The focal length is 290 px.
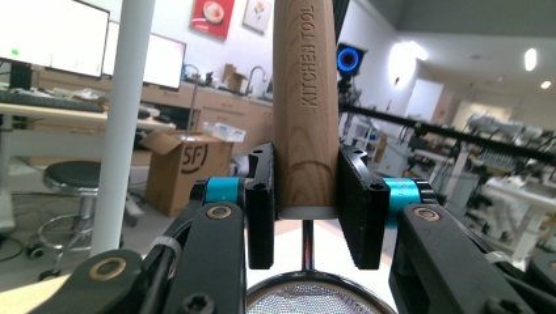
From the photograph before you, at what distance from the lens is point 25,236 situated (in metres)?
1.381

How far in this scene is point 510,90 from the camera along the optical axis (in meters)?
5.094

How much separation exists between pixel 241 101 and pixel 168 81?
1369 mm

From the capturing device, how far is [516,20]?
4.914 meters

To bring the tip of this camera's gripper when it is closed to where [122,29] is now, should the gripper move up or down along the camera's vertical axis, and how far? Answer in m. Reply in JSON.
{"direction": "up", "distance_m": 0.092}

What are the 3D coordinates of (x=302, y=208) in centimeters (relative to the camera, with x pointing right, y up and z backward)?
(0.7, -1.5, -8.5)

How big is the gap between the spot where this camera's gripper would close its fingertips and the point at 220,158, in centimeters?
210.5

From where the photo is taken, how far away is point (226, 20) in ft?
11.123

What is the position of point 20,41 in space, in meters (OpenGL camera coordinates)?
(-1.199, 0.540, -1.316)

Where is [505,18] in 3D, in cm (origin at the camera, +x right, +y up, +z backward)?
(401.0, 244.3, -498.6)

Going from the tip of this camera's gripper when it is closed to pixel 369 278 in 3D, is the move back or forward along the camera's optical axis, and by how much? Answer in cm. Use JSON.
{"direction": "forward", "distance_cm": 48.3}

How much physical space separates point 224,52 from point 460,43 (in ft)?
15.407

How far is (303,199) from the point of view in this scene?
84 millimetres

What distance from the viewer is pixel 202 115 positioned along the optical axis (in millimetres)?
2993

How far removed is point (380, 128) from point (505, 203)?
299.6 cm

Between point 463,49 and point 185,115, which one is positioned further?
point 463,49

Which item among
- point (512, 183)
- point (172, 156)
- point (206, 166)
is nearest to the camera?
point (172, 156)

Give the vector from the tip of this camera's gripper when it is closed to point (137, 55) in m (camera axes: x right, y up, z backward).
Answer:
(-0.105, 0.077, -0.079)

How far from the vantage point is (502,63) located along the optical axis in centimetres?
511.9

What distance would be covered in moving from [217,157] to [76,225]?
3.199 feet

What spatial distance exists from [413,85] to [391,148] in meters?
1.574

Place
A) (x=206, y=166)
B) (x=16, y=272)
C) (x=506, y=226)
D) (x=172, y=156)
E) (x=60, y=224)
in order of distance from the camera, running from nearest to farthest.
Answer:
(x=16, y=272) → (x=60, y=224) → (x=172, y=156) → (x=206, y=166) → (x=506, y=226)

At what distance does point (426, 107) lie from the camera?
569.8cm

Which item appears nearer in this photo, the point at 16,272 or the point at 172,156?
the point at 16,272

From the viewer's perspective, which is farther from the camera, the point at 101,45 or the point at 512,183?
the point at 512,183

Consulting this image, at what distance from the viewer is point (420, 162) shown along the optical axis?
17.459 ft

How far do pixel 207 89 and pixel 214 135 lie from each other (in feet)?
3.090
